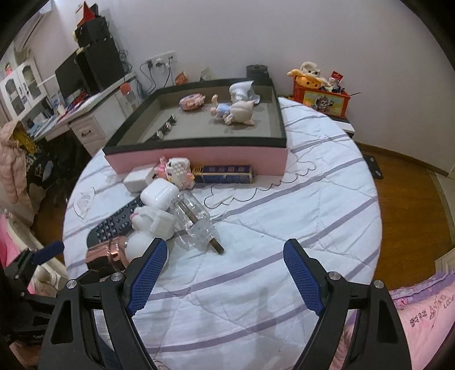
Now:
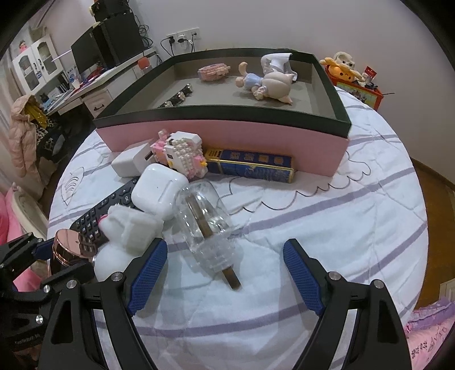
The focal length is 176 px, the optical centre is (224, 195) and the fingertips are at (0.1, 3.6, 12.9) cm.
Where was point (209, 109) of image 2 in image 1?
[192, 140]
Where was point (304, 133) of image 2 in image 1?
[258, 149]
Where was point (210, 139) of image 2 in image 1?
[195, 160]
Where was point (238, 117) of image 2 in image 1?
[212, 144]
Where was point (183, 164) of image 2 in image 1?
[179, 179]
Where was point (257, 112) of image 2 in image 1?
[224, 141]
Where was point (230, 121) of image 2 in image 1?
[207, 146]
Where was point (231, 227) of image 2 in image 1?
[214, 215]
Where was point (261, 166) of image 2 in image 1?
[230, 174]
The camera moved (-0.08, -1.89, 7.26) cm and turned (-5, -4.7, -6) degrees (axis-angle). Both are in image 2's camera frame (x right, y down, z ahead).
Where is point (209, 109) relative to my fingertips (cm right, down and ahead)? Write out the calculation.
In image 1: (192, 140)
Lens distortion: too large to triangulate
Depth ≈ 12.5 cm
Right of the camera ≈ -1.2 cm
Down from the camera ≈ -6.6 cm
From the fingertips = (right, down, depth) - fingertips = (-1.2, -6.6, 12.5) - (0.1, 3.6, 12.9) = (-1.3, -10.2, -0.4) cm
Between the fingers? no
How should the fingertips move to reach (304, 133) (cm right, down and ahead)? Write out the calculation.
In image 1: (258, 149)
Lens distortion: too large to triangulate
Depth ≈ 11.5 cm
Right of the camera ≈ 6.0 cm
Down from the camera ≈ -4.6 cm
From the fingertips = (right, down, depth) - fingertips = (6.0, -4.6, 11.5) - (0.1, 3.6, 12.9) = (5.9, -8.2, -1.4) cm
Between the fingers? no
